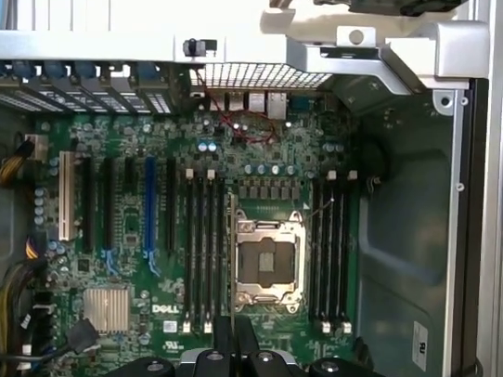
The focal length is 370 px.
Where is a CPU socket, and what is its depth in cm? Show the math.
Location: (271, 246)
Edges: (269, 303), (271, 221)
Apparent size = √((271 − 269)² + (303 − 221)²) = 82 px
Actual size ≈ 8.3 cm
Depth = focal length × actual size / apparent size = 370 × 8.3 / 82 = 37.5 cm
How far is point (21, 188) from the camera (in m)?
0.350
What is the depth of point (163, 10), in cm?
37.8
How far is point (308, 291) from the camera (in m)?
0.368
